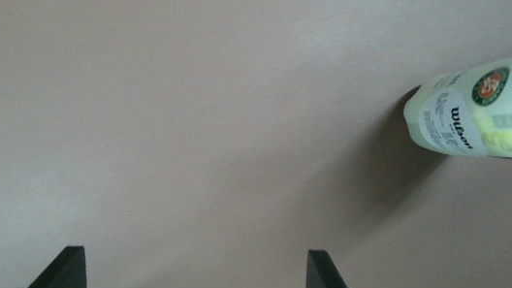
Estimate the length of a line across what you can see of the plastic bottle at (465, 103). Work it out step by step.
Physical span ~ 6.5 cm
Edges: (465, 71), (465, 154)
Span in the image = 154 - 71 = 83 px
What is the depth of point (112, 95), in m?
0.36
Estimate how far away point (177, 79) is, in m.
0.36
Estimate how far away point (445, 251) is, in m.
0.36
